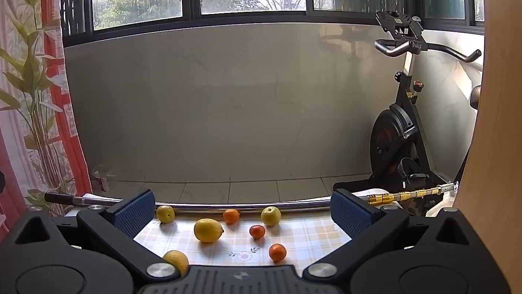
I'd like to know the width of the yellow-green fruit at (207, 230). Tell me briefly.
Answer: Somewhere near 6.4cm.
Who is nearer to the camera, the exercise bike or the yellow-green fruit at (207, 230)? Tell me briefly.
Answer: The yellow-green fruit, by the look of it.
